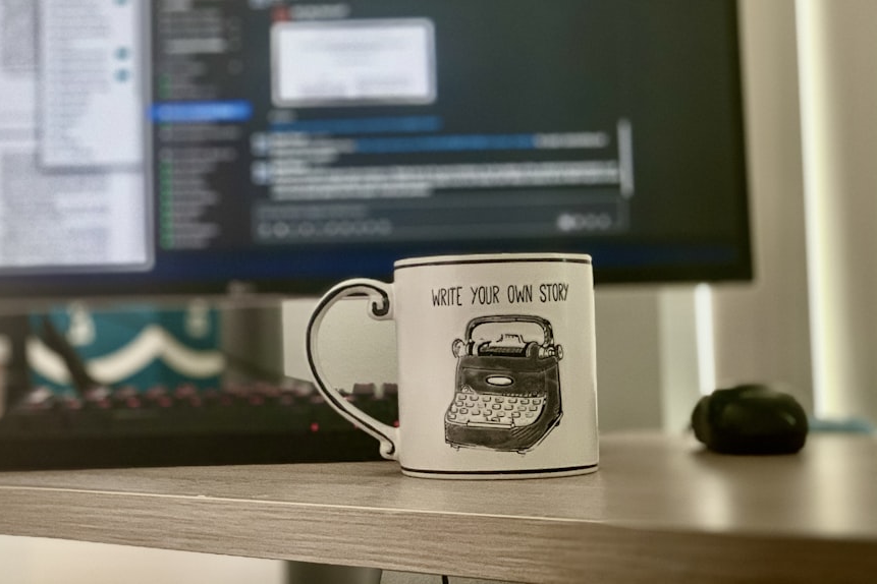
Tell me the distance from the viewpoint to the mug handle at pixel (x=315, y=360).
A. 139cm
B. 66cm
B.
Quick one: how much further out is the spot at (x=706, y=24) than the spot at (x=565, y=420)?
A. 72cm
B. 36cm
B.
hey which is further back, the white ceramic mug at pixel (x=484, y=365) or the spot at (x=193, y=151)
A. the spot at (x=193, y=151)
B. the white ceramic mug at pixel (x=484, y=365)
A.
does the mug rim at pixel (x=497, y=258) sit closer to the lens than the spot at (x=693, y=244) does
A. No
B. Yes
B.
